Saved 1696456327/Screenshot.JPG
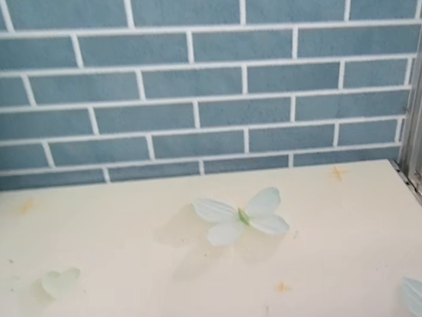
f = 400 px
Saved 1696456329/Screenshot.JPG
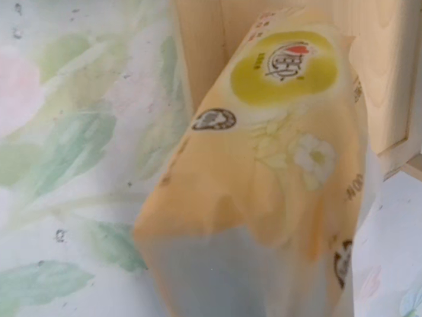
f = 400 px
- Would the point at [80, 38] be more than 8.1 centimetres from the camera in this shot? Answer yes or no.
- Yes.
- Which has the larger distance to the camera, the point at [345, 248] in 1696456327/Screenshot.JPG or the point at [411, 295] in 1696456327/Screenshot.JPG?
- The point at [345, 248] in 1696456327/Screenshot.JPG.
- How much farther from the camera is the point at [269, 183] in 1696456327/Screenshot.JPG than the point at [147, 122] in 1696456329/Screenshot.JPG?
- 31.3 centimetres.
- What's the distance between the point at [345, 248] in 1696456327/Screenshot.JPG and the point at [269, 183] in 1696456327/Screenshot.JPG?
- ~13.5 centimetres.
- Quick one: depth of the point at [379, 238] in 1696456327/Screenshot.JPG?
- ~41.3 centimetres.
